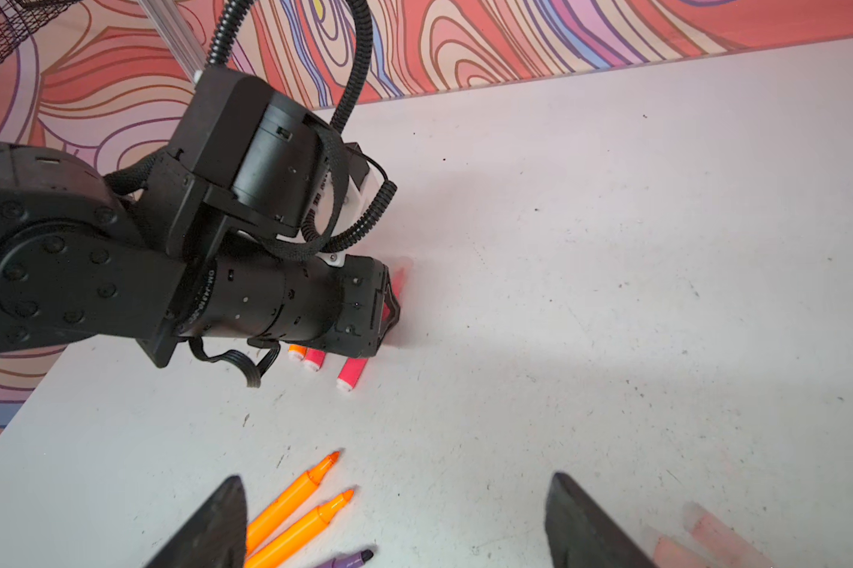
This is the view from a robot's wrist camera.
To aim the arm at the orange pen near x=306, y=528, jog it 6.3 cm left and 19.5 cm down.
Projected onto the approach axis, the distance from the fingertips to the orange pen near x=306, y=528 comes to 11.6 cm.
